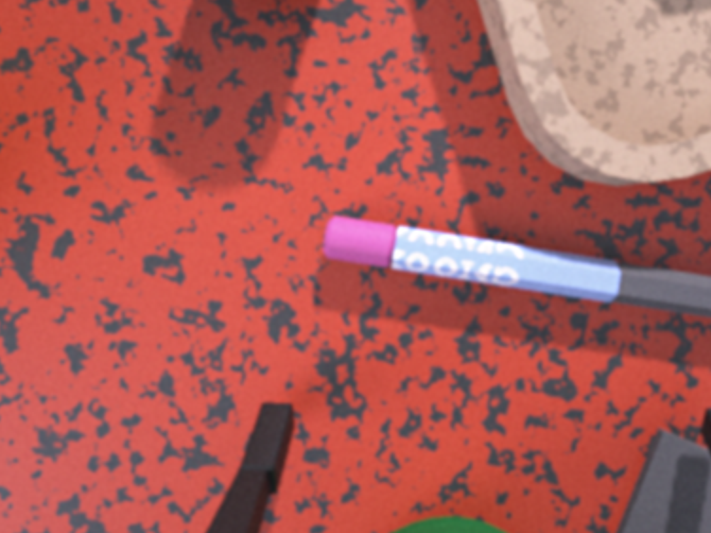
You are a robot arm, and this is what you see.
### fingertips to the pencil under 0.09m? True or false?
True

### how far left-right is the spot at pixel (488, 53) relative to the hand
I'd say 0.001m to the left.

### State whether the spot at pixel (384, 250) appears left or right of the gripper.
Looks like left.

### What's the approach-axis offset to the spot at pixel (488, 53) from the fingertips?
About 0.043m along the axis.

### In the camera on the hand, the spot at pixel (384, 250) is how much up or down from the gripper center line?
0.032m up in the tool frame.

